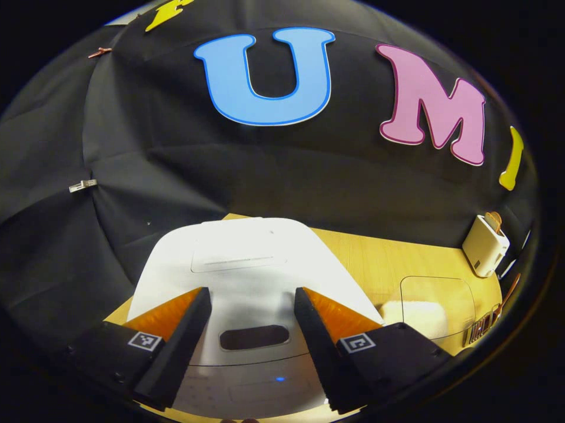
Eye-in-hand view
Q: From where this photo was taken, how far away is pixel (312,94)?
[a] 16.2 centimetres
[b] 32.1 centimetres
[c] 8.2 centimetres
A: [b] 32.1 centimetres
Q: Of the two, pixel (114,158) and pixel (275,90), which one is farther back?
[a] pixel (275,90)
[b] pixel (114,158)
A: [b] pixel (114,158)
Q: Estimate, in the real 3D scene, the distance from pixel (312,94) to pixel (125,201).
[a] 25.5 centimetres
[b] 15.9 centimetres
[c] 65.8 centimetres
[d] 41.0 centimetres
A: [c] 65.8 centimetres
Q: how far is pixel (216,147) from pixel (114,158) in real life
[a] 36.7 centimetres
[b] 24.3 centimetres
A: [a] 36.7 centimetres
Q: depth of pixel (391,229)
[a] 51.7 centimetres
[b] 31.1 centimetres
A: [a] 51.7 centimetres
